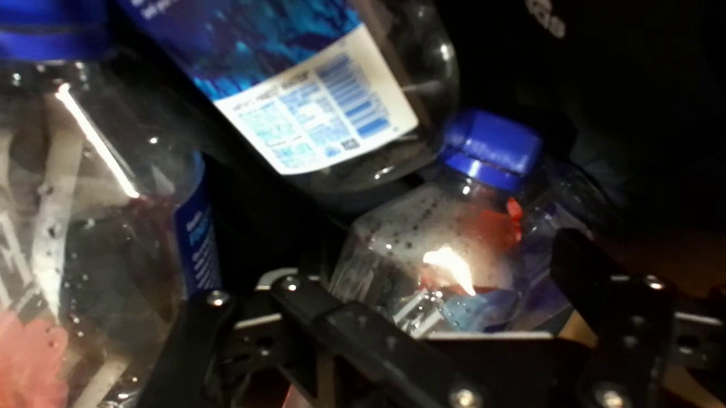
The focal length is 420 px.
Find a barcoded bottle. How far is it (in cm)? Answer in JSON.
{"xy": [311, 115], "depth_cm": 11.8}
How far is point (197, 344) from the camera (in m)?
0.091
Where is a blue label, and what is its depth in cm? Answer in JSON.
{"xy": [193, 214], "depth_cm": 12.4}
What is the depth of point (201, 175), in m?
0.129
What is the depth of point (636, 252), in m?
0.191
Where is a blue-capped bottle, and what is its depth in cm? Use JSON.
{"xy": [106, 234], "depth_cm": 10.8}
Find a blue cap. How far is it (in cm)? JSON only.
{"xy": [492, 145], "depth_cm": 14.9}
